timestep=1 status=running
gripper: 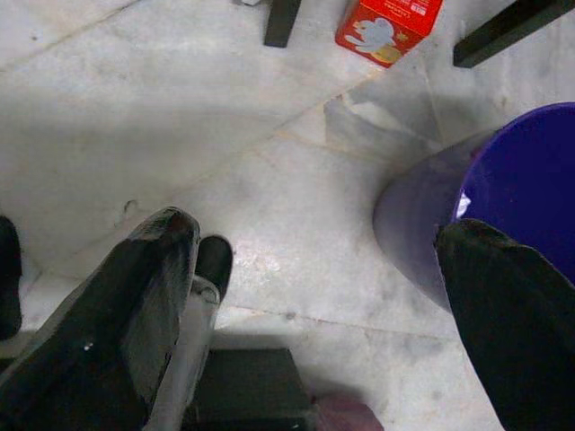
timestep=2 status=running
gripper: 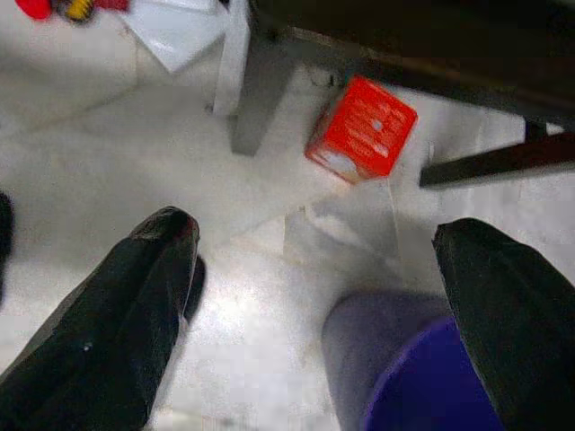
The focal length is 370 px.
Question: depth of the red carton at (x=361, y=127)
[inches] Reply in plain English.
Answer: Close to 20.8 in.

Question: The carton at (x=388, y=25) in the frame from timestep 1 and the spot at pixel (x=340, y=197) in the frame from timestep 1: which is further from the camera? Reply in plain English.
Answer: The spot at pixel (x=340, y=197) in the frame from timestep 1, I'd say.

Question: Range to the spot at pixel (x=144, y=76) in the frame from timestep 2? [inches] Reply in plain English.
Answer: The depth is 23.1 in.

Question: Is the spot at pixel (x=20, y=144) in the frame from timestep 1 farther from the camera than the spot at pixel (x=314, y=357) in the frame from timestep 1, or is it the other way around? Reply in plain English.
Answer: It's the spot at pixel (x=314, y=357) in the frame from timestep 1.

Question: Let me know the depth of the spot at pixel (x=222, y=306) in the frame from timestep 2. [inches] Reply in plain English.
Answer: Somewhere near 24.1 in.

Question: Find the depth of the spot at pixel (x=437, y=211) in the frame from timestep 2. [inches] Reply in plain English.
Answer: The spot at pixel (x=437, y=211) in the frame from timestep 2 sits about 26.7 in away.

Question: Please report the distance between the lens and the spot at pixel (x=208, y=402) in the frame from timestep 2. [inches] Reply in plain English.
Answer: Depth: 23.9 in.

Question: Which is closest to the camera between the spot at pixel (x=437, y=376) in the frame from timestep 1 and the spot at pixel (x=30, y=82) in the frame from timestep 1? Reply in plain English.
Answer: The spot at pixel (x=30, y=82) in the frame from timestep 1 is nearer.

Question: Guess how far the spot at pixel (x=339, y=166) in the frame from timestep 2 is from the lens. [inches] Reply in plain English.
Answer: It's about 23.3 in away.

